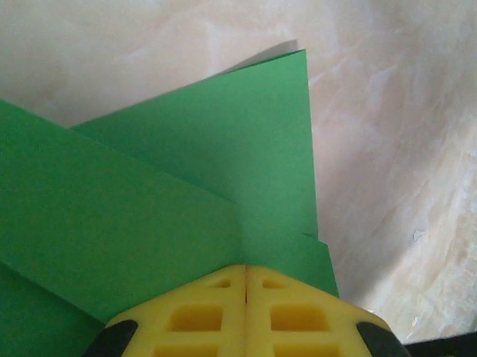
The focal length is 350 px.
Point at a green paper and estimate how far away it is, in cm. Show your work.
Location: (106, 230)
Opposite edges: (52, 291), (116, 152)
Apparent span = sqrt((116 - 52)**2 + (291 - 152)**2) = 153 px
True span ~ 2.6 cm
Distance from the camera = focal length * true span / apparent span = 350 * 2.6 / 153 = 5.9 cm
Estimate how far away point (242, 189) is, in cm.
8.7
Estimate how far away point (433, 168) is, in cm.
18.4
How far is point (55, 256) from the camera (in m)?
0.06
